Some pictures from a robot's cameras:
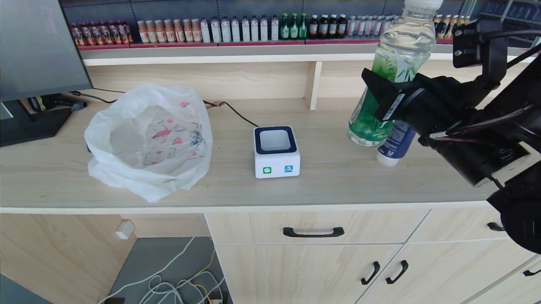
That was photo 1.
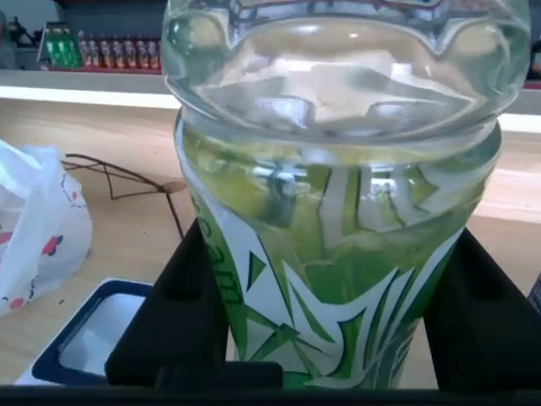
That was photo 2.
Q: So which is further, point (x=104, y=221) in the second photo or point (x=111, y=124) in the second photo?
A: point (x=111, y=124) in the second photo
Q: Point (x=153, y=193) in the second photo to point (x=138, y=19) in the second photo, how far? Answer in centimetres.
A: 181.1
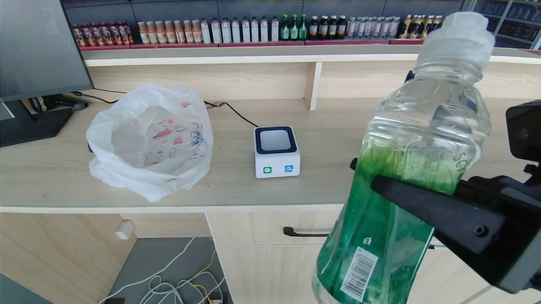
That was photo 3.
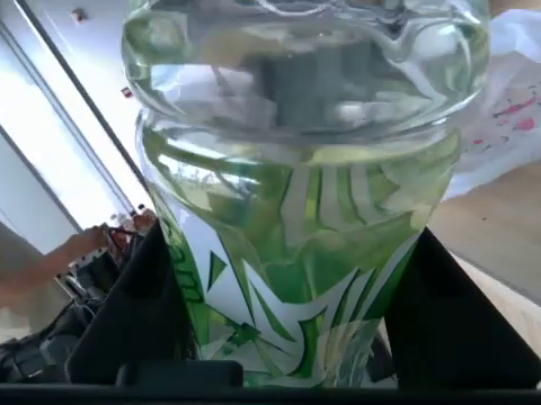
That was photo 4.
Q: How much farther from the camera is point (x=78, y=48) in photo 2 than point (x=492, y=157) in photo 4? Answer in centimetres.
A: 153.0
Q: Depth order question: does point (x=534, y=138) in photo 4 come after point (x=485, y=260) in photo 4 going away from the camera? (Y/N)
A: Y
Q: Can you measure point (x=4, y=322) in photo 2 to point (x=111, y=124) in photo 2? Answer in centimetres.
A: 39.9
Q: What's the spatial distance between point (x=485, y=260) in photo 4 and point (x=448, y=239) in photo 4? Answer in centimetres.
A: 4.8
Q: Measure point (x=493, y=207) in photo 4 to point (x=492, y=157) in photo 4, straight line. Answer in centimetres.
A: 5.2
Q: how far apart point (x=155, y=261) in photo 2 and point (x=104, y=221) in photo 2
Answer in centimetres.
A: 15.0
